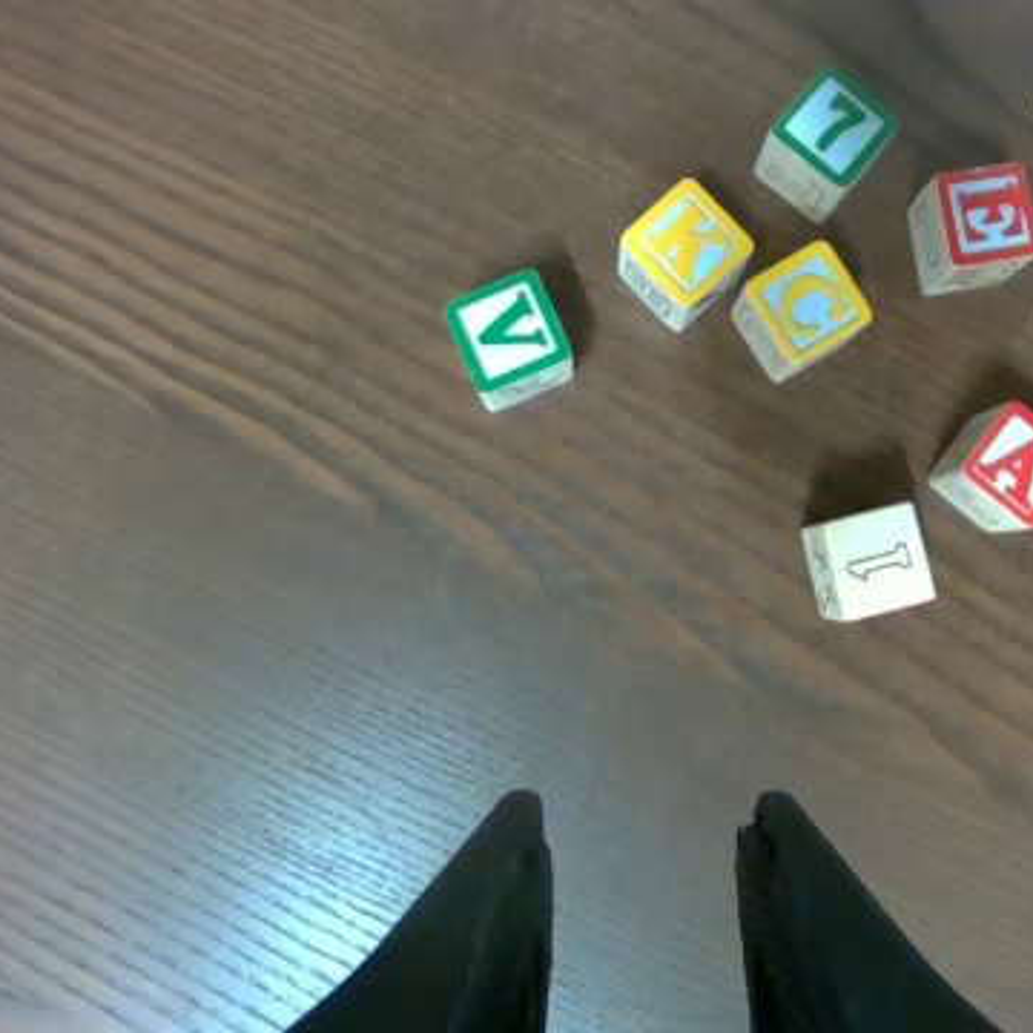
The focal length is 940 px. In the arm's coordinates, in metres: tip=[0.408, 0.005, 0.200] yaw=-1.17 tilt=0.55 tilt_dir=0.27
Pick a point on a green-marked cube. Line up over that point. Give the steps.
Green-marked cube: at (500, 317)
Where the gripper would land: (582, 677)
Gap right in the picture ~ -0.027 m
Gap up in the picture ~ 0.107 m
Picture right, in the arm's axes = (cos(yaw), sin(yaw)) = (cos(-1.17), sin(-1.17)) = (0.390, -0.921)
Picture up, in the arm's axes = (-sin(yaw), cos(yaw)) = (0.921, 0.390)
Move = gap right * picture right + gap up * picture up = -0.027 * (0.390, -0.921) + 0.107 * (0.921, 0.390) = (0.088, 0.067) m
Target = tip + move = (0.408, 0.005) + (0.088, 0.067) = (0.496, 0.072) m
Distance to move = sqrt(0.088**2 + 0.067**2) = 0.111 m
Lined up already (within 0.02 m)? 0.111 >= 0.02, so no
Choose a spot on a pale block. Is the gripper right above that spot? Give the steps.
Pale block: at (865, 549)
Where the gripper would land: (582, 677)
Gap right in the picture ~ 0.083 m
Gap up in the picture ~ 0.041 m
Picture right, in the arm's axes = (cos(yaw), sin(yaw)) = (cos(-1.17), sin(-1.17)) = (0.390, -0.921)
Picture up, in the arm's axes = (-sin(yaw), cos(yaw)) = (0.921, 0.390)
Move = gap right * picture right + gap up * picture up = 0.083 * (0.390, -0.921) + 0.041 * (0.921, 0.390) = (0.070, -0.060) m
Target = tip + move = (0.408, 0.005) + (0.070, -0.060) = (0.478, -0.055) m
Distance to move = sqrt(0.070**2 + (-0.060)**2) = 0.092 m
Lined up (within 0.02 m)? 0.092 >= 0.02, so no
